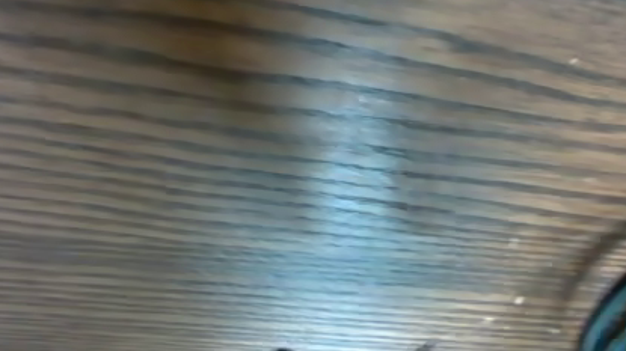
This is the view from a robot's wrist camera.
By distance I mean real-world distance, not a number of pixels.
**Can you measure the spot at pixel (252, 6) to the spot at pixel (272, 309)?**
3.0 in.

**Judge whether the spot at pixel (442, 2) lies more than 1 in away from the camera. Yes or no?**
Yes.

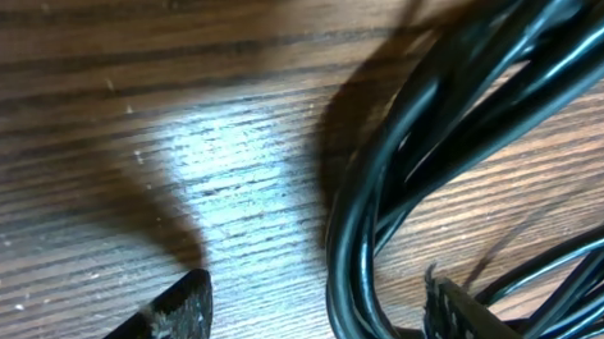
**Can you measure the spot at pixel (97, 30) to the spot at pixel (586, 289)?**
6.3 in.

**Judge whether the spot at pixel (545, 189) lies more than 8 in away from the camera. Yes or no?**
No.

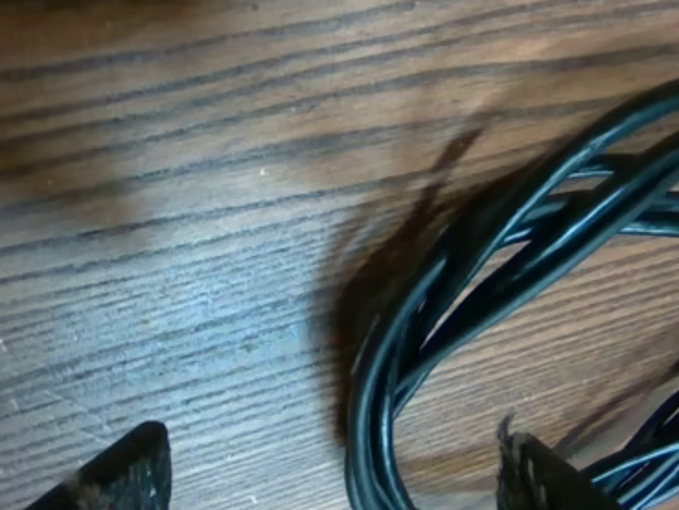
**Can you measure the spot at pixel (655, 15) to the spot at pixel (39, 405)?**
5.9 in.

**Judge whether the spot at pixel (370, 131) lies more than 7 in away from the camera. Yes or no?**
No.

